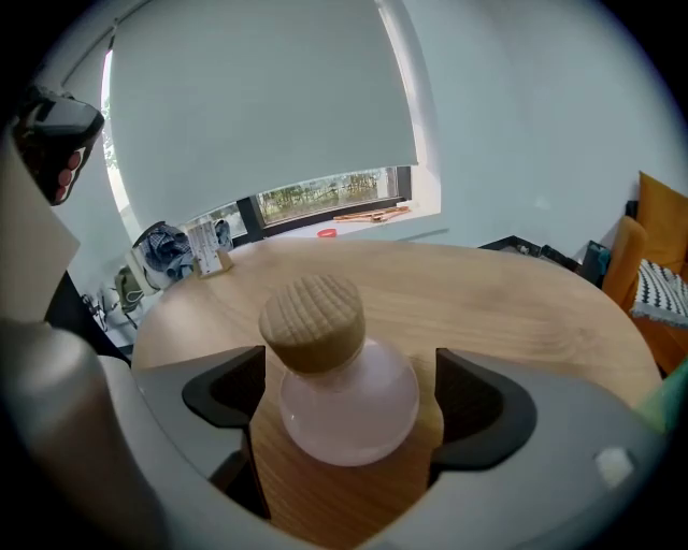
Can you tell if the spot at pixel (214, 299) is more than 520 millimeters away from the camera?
No
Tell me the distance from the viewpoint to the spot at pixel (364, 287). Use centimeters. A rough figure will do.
22 centimeters, roughly.
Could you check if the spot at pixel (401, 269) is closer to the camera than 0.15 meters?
No
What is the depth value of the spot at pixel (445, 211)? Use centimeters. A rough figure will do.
I'd estimate 73 centimeters.
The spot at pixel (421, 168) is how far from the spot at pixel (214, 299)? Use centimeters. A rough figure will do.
It comes to 100 centimeters.
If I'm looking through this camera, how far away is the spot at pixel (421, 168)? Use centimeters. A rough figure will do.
I'd say 72 centimeters.
